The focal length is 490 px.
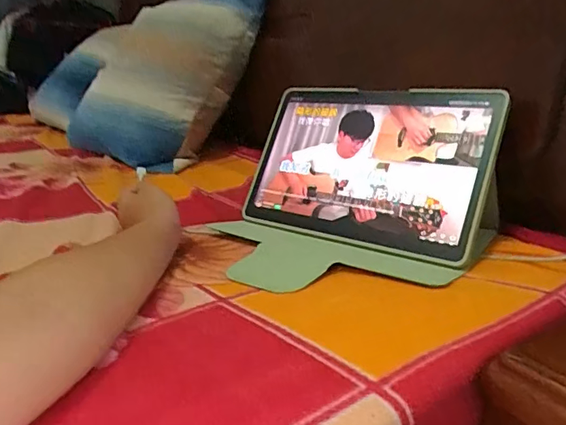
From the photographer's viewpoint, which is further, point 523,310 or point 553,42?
point 553,42

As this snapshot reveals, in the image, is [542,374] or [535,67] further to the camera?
[535,67]

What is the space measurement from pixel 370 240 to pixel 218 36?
608 millimetres

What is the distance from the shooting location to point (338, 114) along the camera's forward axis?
62.5 centimetres

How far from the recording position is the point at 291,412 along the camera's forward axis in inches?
10.99

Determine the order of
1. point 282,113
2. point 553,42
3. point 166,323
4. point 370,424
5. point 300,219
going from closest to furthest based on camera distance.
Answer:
point 370,424
point 166,323
point 553,42
point 300,219
point 282,113

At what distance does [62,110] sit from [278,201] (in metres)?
0.91

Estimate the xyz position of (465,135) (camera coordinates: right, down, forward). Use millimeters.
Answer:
(196, -83, 522)

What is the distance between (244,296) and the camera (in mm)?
429

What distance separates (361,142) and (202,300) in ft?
0.94

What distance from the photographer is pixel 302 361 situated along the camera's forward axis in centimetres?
32.6

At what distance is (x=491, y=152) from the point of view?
0.50 metres

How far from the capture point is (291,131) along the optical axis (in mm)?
659

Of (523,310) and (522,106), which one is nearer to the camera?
(523,310)

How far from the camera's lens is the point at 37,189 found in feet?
2.60

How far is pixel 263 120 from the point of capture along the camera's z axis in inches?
46.86

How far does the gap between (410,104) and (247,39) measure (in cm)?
54.7

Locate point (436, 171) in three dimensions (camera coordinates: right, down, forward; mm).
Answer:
(166, -44, 523)

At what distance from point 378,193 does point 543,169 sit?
0.641 ft

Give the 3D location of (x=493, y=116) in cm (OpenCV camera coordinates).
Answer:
(22.2, -10.2, 51.4)

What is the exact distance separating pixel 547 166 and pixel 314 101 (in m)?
0.30

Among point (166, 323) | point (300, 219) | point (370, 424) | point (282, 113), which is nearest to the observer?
point (370, 424)

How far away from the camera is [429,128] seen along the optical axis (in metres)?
0.55
